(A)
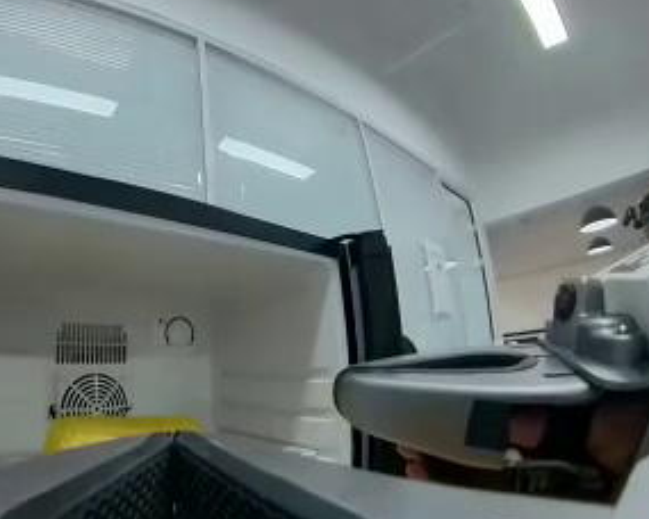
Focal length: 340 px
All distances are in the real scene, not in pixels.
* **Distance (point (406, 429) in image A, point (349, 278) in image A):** 22.6 cm
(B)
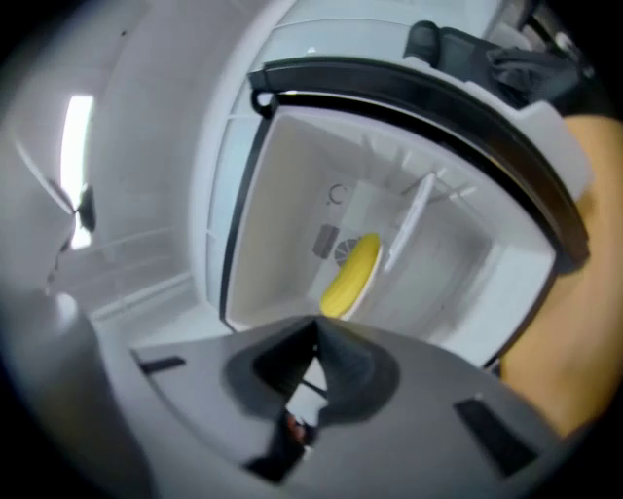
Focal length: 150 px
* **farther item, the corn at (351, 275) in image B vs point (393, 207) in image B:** point (393, 207) in image B
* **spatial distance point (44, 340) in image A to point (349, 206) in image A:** 154.6 cm
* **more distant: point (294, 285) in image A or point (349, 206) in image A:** point (349, 206) in image A
